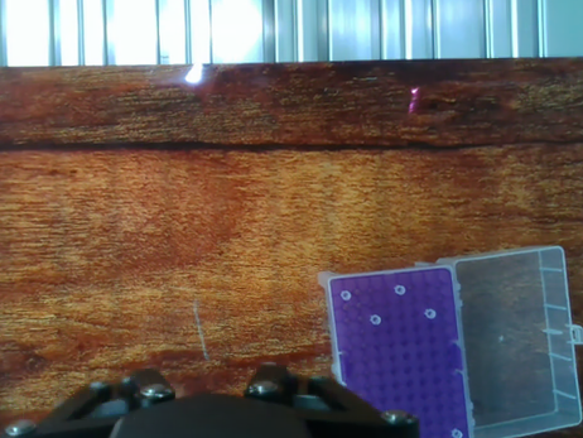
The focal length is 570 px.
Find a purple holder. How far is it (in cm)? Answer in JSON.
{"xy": [399, 366], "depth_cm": 37.6}
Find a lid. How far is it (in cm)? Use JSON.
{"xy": [523, 336], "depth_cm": 41.7}
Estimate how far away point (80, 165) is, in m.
0.424
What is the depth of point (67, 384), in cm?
42.4
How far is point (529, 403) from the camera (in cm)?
41.9
